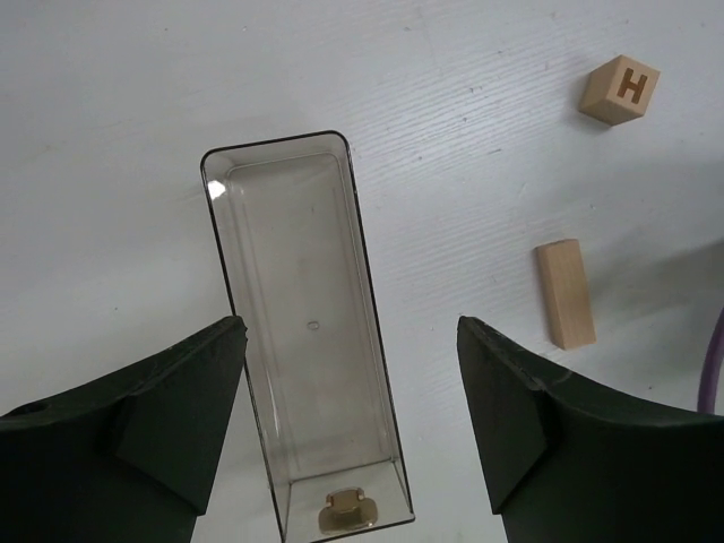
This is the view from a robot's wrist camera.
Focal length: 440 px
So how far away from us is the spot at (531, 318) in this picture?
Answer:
about 320 mm
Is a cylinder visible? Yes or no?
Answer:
no
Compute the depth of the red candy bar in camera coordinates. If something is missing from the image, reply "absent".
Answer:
absent
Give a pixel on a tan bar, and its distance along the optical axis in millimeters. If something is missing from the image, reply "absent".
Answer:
(565, 292), 306 mm
